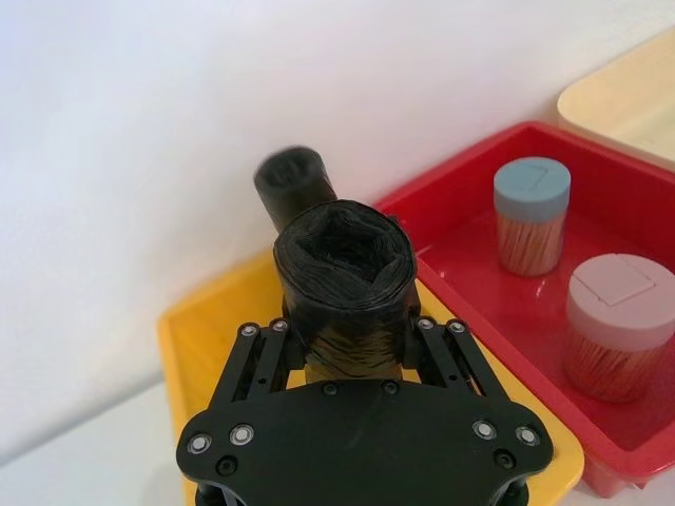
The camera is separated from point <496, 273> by 358 millimetres.
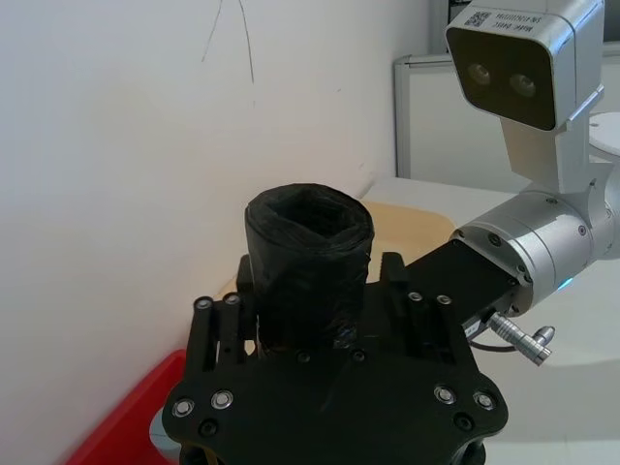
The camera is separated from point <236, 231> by 537 millimetres.
